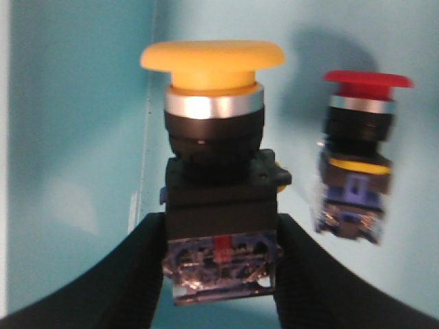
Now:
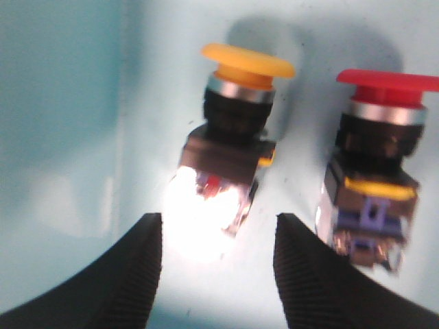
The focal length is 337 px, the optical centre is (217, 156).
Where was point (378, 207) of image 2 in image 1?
[359, 183]
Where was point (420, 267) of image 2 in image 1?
[405, 247]
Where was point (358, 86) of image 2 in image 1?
[339, 83]
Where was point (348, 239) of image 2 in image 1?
[336, 213]
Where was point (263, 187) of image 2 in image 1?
hidden
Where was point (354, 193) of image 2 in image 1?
[339, 172]
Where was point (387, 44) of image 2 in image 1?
[366, 52]
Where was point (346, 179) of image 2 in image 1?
[332, 160]
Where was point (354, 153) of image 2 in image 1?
[338, 139]
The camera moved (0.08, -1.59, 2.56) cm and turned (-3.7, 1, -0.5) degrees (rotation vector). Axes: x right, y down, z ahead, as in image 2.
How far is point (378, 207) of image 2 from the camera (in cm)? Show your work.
In image 1: (359, 183)
Lens distortion: small
Without the rotation = (359, 183) rotated by (3.7, -1, 0.5) degrees = (352, 162)
Disparity in y = 162 - 207 = -45 px
Pixels from centre = 162 - 156 = 6 px
Depth = (focal length * move down - pixels from centre * move ahead) / disparity = (337 * (-1.59) - 6 * 2.56) / (-45) = (-535.83 - 15.36) / (-45) = -551.19 / (-45) = 12.2 cm
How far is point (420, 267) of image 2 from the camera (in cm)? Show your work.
In image 1: (405, 247)
Lens distortion: small
Without the rotation = (405, 247) rotated by (3.7, -1, 0.5) degrees = (394, 225)
Disparity in y = 225 - 267 = -42 px
Pixels from centre = 225 - 156 = 69 px
Depth = (focal length * move down - pixels from centre * move ahead) / disparity = (337 * (-1.59) - 69 * 2.56) / (-42) = (-535.83 - 176.64) / (-42) = -712.47 / (-42) = 17.0 cm
